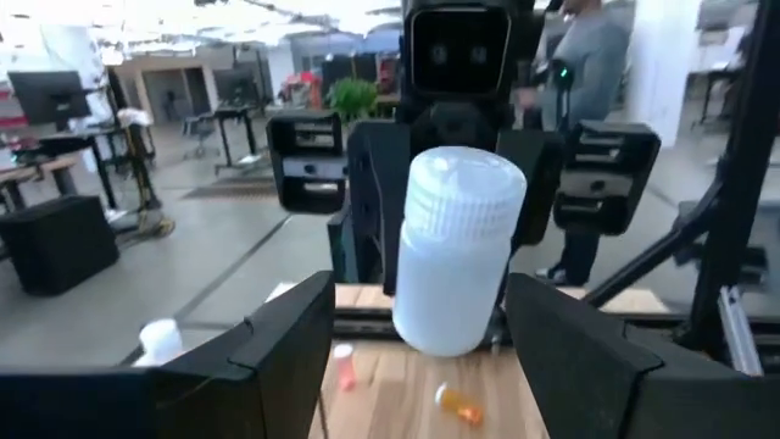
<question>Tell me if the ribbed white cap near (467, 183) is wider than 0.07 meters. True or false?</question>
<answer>false</answer>
